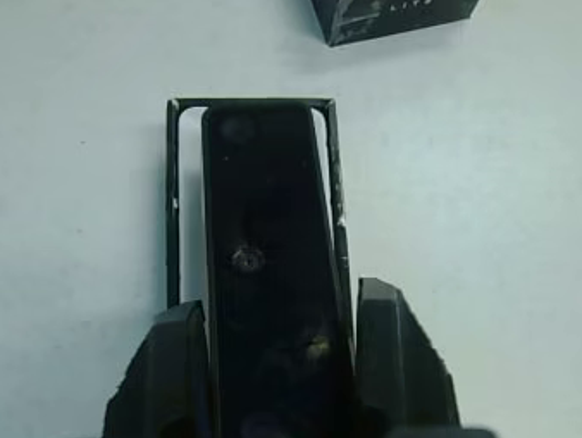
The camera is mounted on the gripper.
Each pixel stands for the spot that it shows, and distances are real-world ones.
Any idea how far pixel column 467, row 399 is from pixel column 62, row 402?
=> 0.120 m.
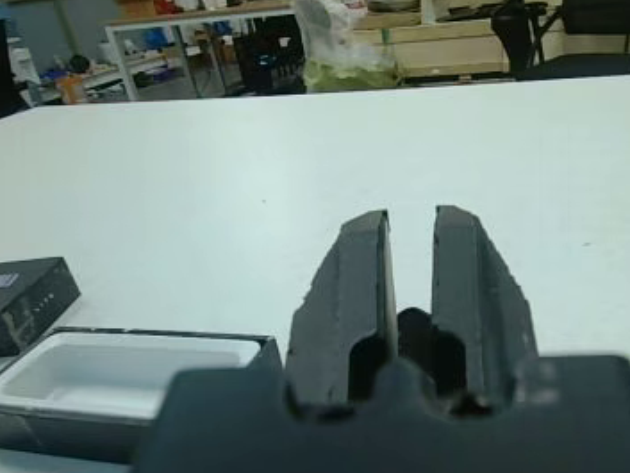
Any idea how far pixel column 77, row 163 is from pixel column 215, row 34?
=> 3.806 m.
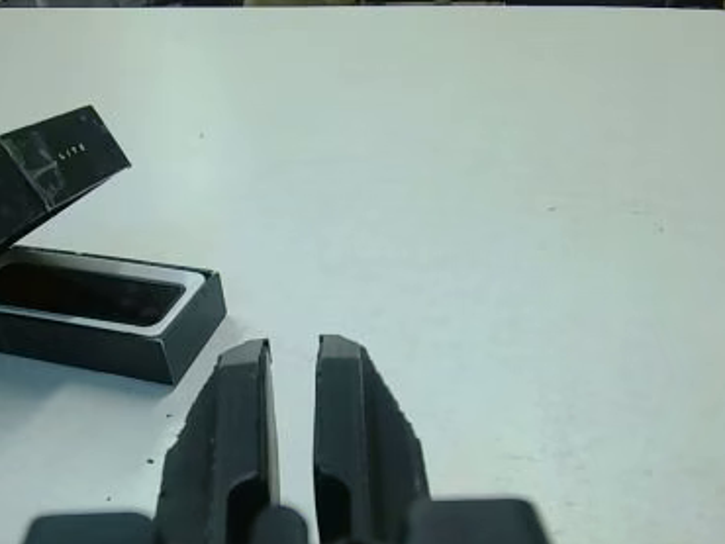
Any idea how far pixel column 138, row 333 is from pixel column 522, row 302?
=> 0.151 m.
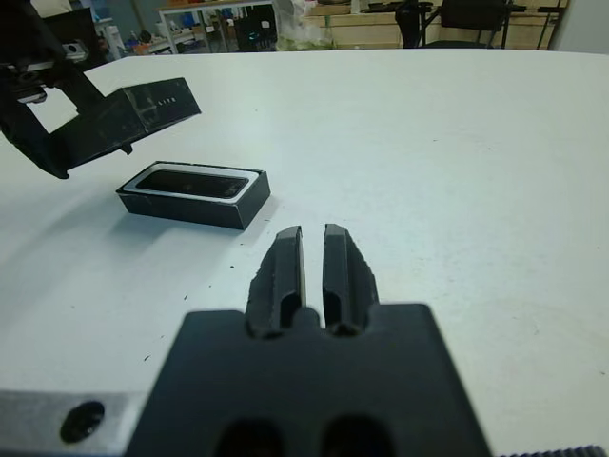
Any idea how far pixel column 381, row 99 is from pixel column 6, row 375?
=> 0.425 m.
